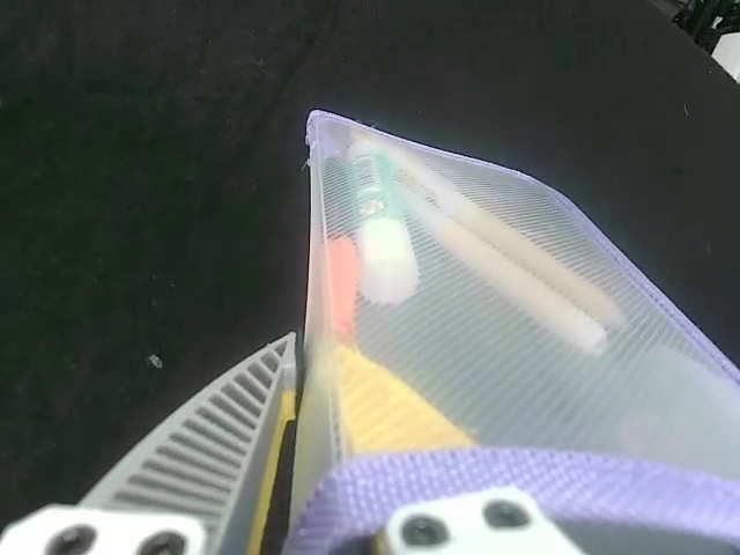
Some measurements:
From where the picture was taken, point (644, 185) is about 12 inches away.
The estimated depth of point (135, 243) from the camera is 9 inches.
Point (675, 265) has a depth from the camera of 13 inches.
The estimated depth of point (623, 169) from the camera is 12 inches.
Seen from the camera, of point (97, 50) and point (715, 128) the further one is point (715, 128).
